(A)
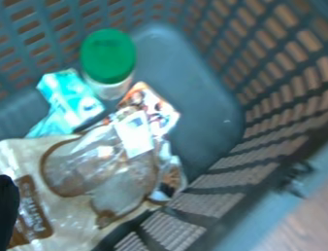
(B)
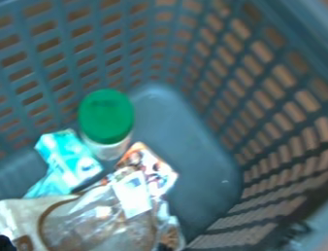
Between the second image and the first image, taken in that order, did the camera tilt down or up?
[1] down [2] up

1

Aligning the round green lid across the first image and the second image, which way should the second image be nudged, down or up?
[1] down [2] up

2

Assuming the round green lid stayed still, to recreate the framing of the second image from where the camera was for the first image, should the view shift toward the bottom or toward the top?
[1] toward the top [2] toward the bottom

1

